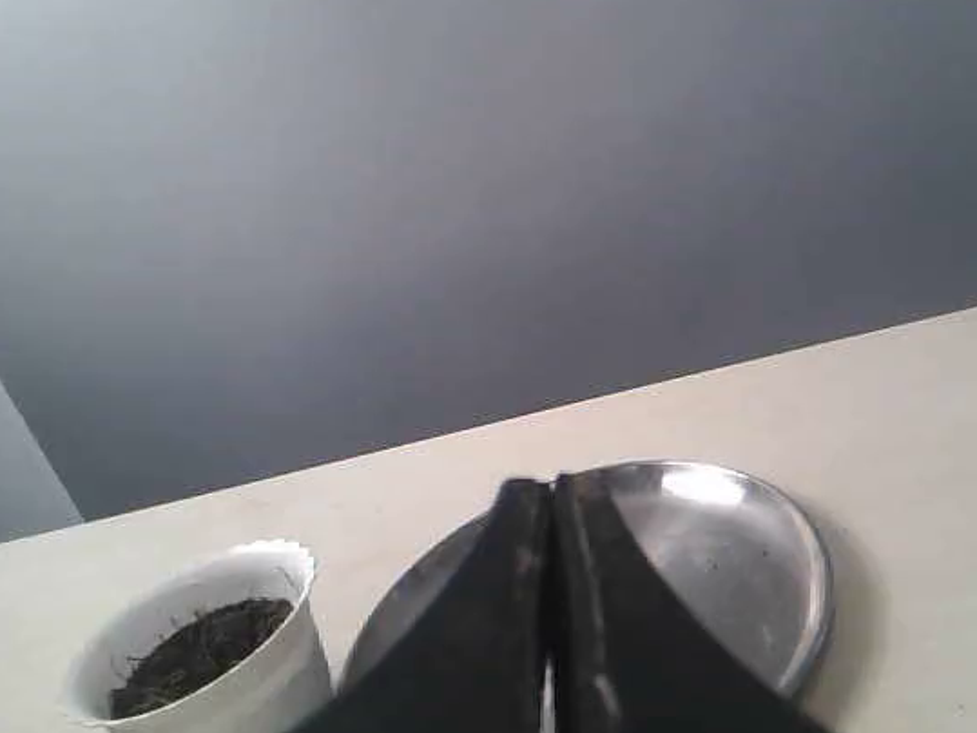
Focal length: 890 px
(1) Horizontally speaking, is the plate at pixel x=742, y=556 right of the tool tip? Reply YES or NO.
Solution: YES.
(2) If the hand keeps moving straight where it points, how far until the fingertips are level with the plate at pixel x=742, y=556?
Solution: 0.294 meters more.
